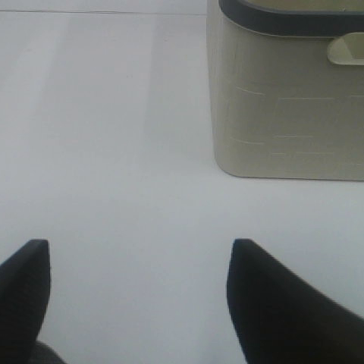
- Determine the displacement, expressed in the gripper frame, that brings the fingertips to the beige bin at pixel [298, 99].
- Using the gripper's own axes, the move from the fingertips to the beige bin at pixel [298, 99] is 13.9 cm to the right, 1.2 cm up and 21.8 cm forward.
